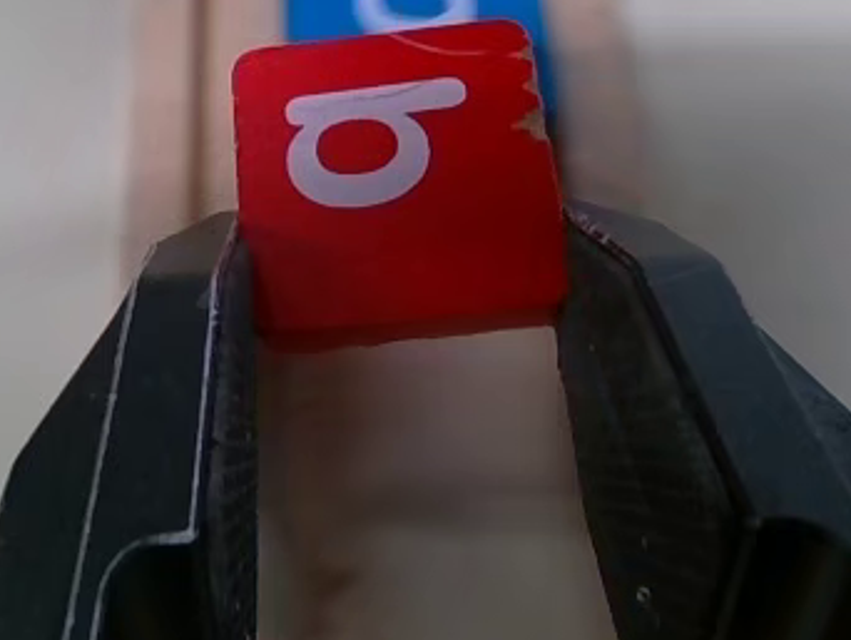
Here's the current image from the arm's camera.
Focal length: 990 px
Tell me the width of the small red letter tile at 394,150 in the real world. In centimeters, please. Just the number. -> 3.1
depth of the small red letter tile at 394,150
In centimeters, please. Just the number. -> 9.8
